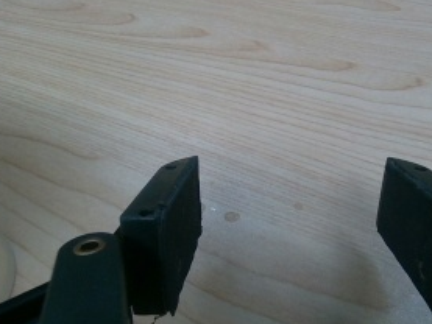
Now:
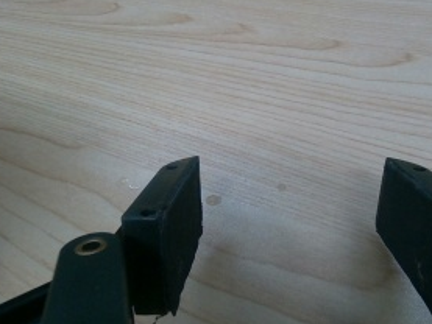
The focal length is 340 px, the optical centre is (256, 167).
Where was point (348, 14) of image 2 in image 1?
[361, 37]
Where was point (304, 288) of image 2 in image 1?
[321, 307]
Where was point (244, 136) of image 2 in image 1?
[260, 153]
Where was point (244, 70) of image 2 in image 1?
[259, 88]
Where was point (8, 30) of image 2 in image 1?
[23, 36]
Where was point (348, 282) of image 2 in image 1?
[363, 302]
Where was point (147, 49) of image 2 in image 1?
[163, 62]
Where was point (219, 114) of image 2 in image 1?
[235, 131]
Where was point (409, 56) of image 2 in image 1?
[420, 81]
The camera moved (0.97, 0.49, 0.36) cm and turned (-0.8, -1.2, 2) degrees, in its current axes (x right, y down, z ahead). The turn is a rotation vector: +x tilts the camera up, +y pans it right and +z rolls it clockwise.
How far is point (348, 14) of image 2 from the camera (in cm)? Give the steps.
Match in image 1: (361, 37)
Lens distortion: small
With the camera's turn undone = (361, 37) rotated by (0.8, 1.2, -2) degrees = (365, 27)
Disparity in x = 365 - 348 = 17 px
Pixels from centre = 365 - 256 = 109 px
Depth = (focal length · move right - pixels from centre · move ahead) / disparity = (340 · 0.97 - 109 · 0.36) / 17 = (329.8 - 39.24) / 17 = 290.56 / 17 = 17.1 cm
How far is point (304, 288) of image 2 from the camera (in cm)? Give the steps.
Match in image 1: (321, 307)
Lens distortion: small
With the camera's turn undone = (321, 307) rotated by (0.8, 1.2, -2) degrees = (333, 300)
Disparity in x = 333 - 304 = 29 px
Pixels from centre = 333 - 256 = 77 px
Depth = (focal length · move right - pixels from centre · move ahead) / disparity = (340 · 0.97 - 77 · 0.36) / 29 = (329.8 - 27.72) / 29 = 302.08 / 29 = 10.4 cm
